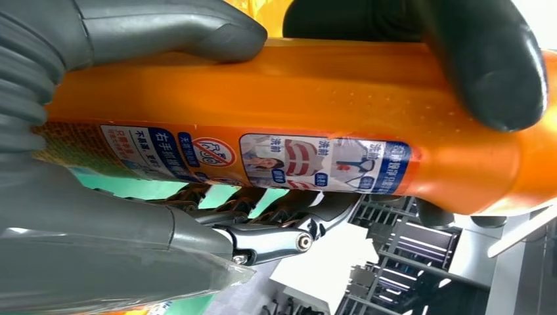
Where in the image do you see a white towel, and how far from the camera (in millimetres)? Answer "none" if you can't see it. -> none
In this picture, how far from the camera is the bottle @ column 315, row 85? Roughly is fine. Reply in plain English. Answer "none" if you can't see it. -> Somewhere near 107 millimeters.
